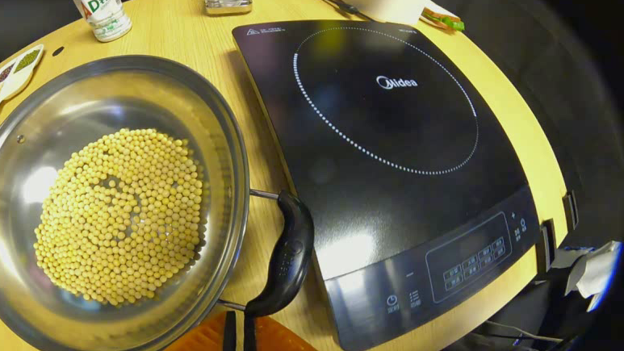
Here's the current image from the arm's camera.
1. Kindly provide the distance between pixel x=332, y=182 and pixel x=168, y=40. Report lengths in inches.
Best guess: 12.6 inches.
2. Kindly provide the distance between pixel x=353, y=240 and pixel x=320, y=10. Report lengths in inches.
Best guess: 16.4 inches.
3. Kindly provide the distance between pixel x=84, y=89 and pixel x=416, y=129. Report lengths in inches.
Best guess: 12.2 inches.
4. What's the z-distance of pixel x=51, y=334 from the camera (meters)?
The camera is 0.081 meters from pixel x=51, y=334.
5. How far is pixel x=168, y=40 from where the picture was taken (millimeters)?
Roughly 278 millimeters.
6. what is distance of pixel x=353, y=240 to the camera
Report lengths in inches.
Approximately 6.4 inches.
